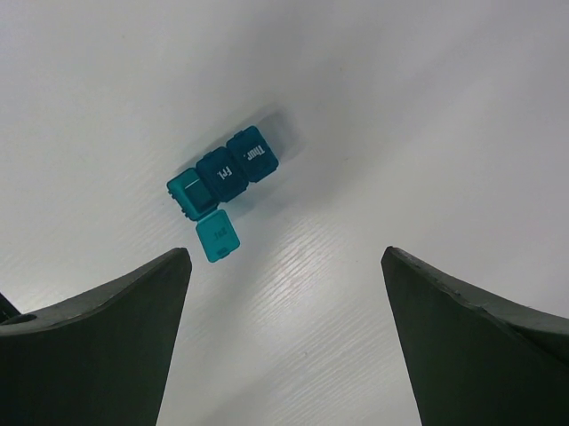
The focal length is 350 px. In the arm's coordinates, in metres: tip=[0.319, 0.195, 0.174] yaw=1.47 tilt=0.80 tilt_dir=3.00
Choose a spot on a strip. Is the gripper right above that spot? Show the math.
Strip: pixel (222, 174)
Going straight down, the gripper lands at: (280, 218)
Offset right in the picture ≈ -0.046 m
Offset up in the picture ≈ 0.038 m
Picture right, in the arm's axes = (cos(yaw), sin(yaw)) = (cos(1.47), sin(1.47)) = (0.101, 0.995)
Picture up, in the arm's axes = (-sin(yaw), cos(yaw)) = (-0.995, 0.101)
Move = offset right · picture right + offset up · picture up = -0.046 · (0.101, 0.995) + 0.038 · (-0.995, 0.101) = (-0.042, -0.042) m
Goal = tip + move = (0.319, 0.195) + (-0.042, -0.042) = (0.277, 0.153) m
Distance to move = √((-0.042)² + (-0.042)²) = 0.059 m
Lined up (within 0.02 m)? 0.059 ≥ 0.02, so no
